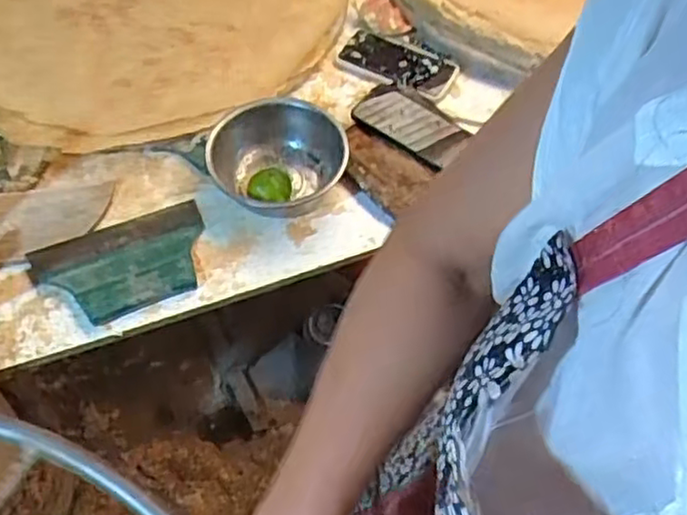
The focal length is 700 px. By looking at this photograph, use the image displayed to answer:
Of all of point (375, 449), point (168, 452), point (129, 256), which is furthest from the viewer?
point (168, 452)

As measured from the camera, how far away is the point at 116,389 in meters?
1.435

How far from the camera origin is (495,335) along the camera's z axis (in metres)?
0.325

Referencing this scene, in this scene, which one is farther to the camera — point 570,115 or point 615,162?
point 570,115

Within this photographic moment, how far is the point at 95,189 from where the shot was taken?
861 mm

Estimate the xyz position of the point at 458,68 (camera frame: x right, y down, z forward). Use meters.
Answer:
(0.160, -0.262, 0.977)

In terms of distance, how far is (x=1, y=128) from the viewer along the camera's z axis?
900 mm

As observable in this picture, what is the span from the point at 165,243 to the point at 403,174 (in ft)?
0.992

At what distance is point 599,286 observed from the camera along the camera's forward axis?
271 mm

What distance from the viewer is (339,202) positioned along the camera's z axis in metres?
0.866

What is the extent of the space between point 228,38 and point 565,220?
2.579 feet

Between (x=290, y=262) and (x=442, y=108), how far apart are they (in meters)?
0.323

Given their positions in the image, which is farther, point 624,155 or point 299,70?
point 299,70

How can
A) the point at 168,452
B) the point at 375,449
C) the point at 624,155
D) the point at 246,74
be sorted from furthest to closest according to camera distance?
the point at 168,452, the point at 246,74, the point at 375,449, the point at 624,155

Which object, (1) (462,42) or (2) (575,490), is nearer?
(2) (575,490)

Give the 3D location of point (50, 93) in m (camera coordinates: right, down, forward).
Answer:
(-0.389, -0.217, 0.930)

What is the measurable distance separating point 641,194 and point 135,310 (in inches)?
24.29

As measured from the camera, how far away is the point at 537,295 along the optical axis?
31.1cm

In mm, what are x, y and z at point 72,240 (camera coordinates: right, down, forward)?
(-319, -20, 821)

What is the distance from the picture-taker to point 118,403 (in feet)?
4.691

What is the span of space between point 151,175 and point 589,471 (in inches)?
28.46

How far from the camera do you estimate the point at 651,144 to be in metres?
0.247

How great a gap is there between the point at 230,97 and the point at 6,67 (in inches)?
12.32
